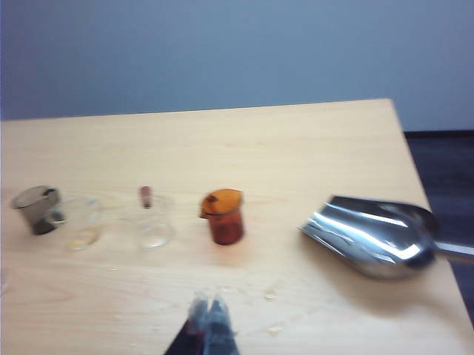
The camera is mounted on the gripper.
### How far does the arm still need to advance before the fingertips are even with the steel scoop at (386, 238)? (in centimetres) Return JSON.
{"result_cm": 25.0}

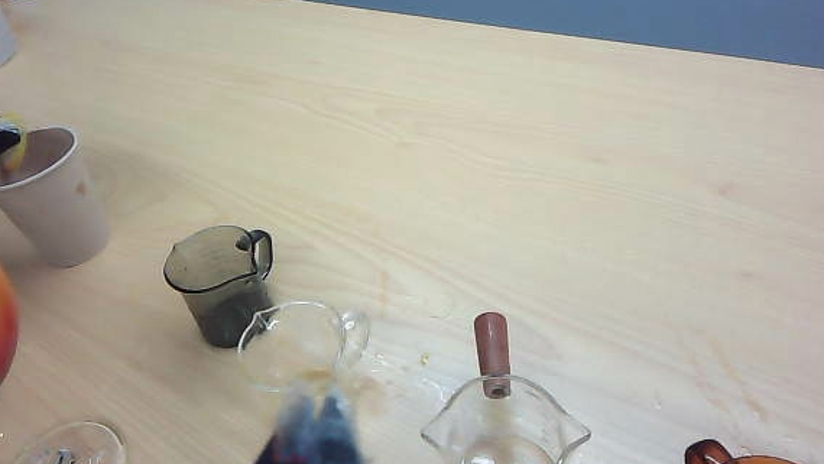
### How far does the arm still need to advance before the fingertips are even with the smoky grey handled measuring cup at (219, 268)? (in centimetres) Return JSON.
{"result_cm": 27.1}

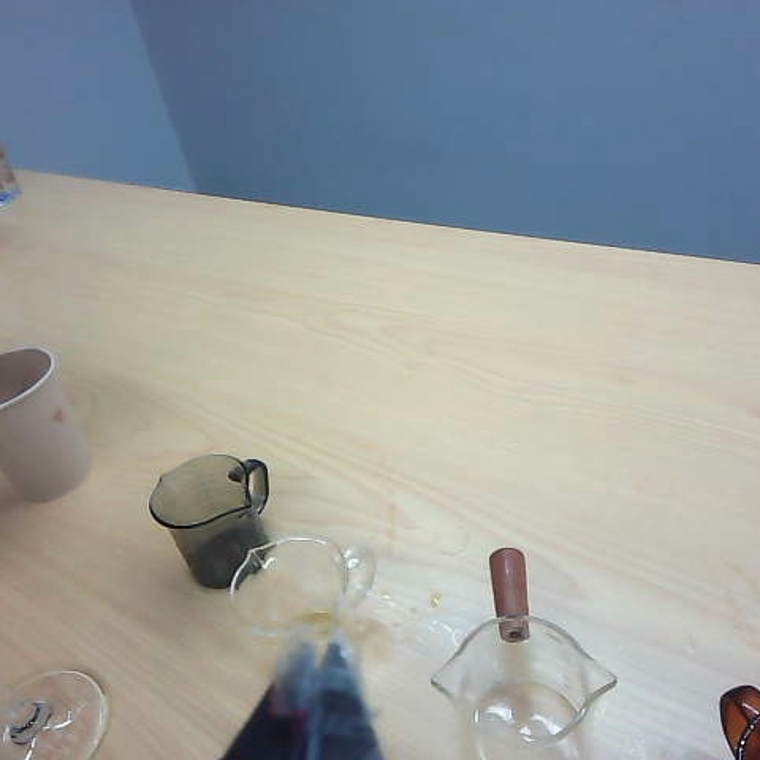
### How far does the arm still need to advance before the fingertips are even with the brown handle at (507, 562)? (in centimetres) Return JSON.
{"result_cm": 20.2}

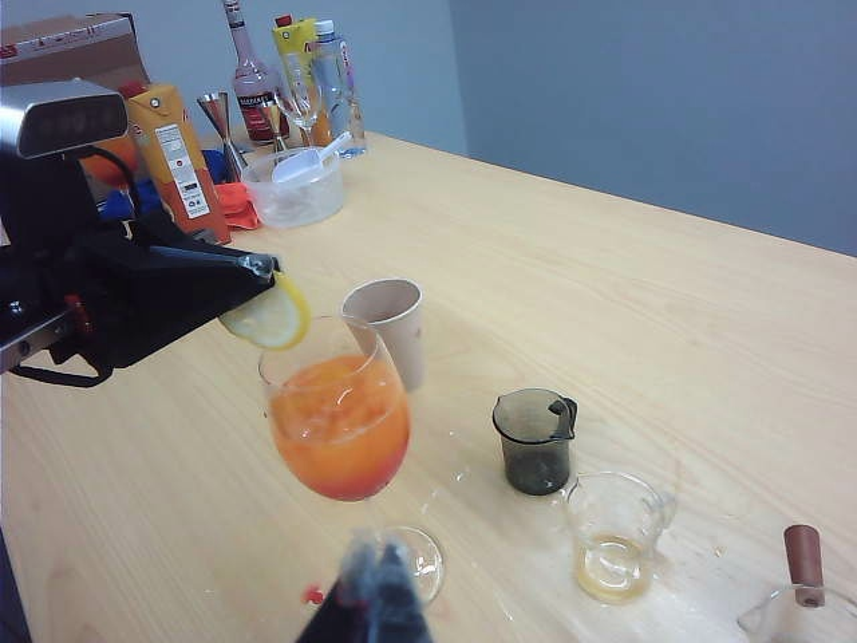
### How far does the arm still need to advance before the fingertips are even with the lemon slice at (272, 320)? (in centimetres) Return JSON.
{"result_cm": 20.0}

